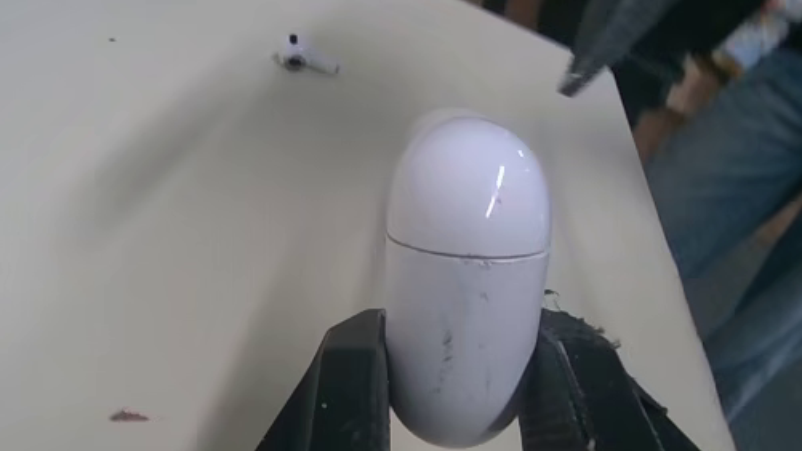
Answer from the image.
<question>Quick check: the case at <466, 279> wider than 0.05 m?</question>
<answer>Nope.</answer>
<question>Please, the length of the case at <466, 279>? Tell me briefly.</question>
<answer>Looks like 0.042 m.</answer>
